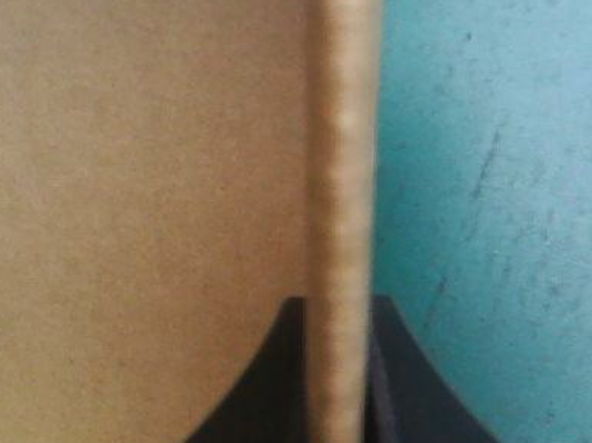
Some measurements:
Input: 47 cm — is the spot at (577, 422) closer than that to the camera?
Output: yes
Input: 10 cm — is the spot at (560, 31) closer than that to the camera?
Output: no
Input: 6 cm — is the spot at (380, 344) closer than that to the camera?
Output: no
Input: 59 cm — is the spot at (442, 358) closer than that to the camera?
Output: yes
Input: 17 cm — is the spot at (401, 307) closer than that to the camera?
Output: no
Input: 20 cm — is the spot at (257, 419) closer than that to the camera?
Output: yes
